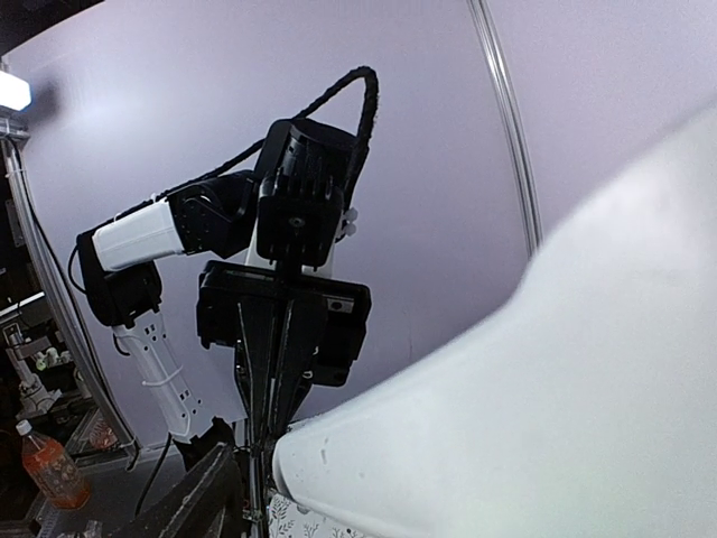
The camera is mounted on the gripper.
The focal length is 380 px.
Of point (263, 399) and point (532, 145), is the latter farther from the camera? Yep
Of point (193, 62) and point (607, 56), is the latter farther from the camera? Nope
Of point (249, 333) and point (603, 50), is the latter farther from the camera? Yep
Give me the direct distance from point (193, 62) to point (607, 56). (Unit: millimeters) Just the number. 728
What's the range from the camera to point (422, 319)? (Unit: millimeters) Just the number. 809
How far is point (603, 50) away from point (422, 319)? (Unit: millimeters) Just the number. 638
